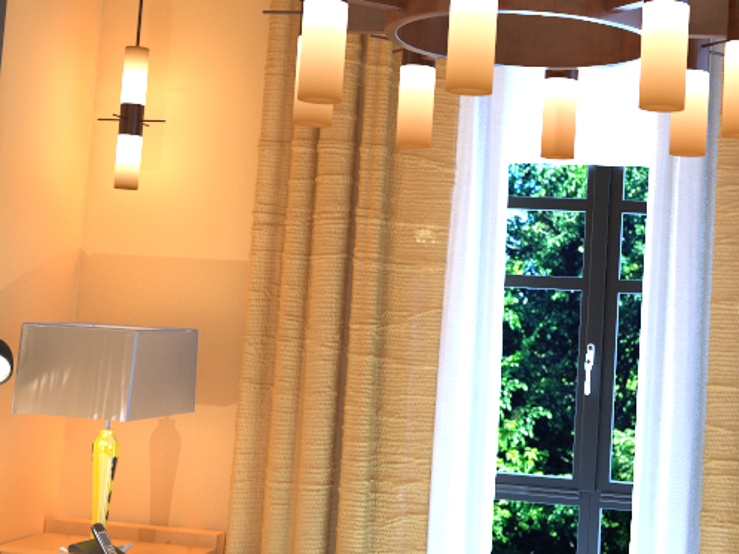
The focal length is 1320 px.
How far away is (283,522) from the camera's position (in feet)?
15.6

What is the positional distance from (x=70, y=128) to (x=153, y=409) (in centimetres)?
124

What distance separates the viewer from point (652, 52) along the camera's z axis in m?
2.39

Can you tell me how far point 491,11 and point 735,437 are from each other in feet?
8.06

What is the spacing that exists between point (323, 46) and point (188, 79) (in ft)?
8.80

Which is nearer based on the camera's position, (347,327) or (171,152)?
(347,327)

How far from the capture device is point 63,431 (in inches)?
207

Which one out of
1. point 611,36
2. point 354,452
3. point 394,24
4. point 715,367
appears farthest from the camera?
point 354,452

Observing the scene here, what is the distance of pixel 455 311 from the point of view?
4649 millimetres

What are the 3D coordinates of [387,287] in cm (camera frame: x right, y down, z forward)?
(7, 4, 475)

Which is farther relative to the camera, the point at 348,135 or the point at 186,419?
the point at 186,419

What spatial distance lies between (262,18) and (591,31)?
2274 mm

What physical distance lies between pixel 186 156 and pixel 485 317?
4.44 ft

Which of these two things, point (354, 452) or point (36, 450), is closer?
point (354, 452)

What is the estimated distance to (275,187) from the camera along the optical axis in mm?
4864

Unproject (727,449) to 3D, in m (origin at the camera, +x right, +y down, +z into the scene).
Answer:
(1.20, 0.58, 4.36)

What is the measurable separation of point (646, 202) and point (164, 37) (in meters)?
1.98

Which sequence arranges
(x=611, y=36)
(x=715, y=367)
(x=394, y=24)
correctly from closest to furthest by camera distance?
(x=394, y=24) < (x=611, y=36) < (x=715, y=367)

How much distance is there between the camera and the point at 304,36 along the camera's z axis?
260 centimetres

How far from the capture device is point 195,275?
5.13 m

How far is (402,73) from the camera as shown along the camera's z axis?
325 centimetres

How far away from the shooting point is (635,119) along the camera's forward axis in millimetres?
4856

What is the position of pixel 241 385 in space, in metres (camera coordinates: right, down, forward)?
(-0.45, 0.38, 4.83)
